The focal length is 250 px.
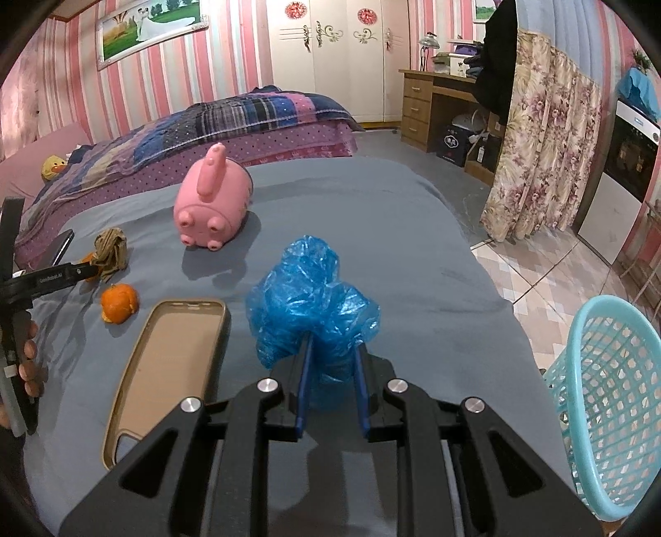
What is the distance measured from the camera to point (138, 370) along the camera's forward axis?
137 mm

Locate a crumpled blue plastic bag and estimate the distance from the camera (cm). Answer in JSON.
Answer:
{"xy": [312, 298], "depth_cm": 10.7}

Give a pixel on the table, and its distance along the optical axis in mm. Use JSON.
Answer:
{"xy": [413, 264], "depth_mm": 204}

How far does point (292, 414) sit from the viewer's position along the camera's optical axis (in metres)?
0.064

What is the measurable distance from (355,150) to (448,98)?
1327 millimetres

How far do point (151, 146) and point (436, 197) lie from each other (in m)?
1.138

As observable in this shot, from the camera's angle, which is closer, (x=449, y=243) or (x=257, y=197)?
(x=449, y=243)

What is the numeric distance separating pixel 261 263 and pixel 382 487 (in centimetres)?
18.8

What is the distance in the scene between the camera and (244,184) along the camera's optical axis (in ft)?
0.765

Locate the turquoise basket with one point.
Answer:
(612, 372)

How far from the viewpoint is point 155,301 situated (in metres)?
0.187

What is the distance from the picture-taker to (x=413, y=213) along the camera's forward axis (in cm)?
25.9

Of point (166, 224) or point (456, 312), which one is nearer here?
point (456, 312)

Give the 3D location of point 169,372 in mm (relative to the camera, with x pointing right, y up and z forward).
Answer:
(-111, -69, 138)

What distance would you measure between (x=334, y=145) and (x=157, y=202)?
0.979 meters

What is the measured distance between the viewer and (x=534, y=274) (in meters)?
0.860

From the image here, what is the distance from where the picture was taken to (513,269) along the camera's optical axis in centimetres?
89.2

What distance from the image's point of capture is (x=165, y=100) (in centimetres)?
188.3

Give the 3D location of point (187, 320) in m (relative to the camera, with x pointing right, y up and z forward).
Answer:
(-0.110, -0.038, 0.170)

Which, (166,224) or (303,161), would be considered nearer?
(166,224)
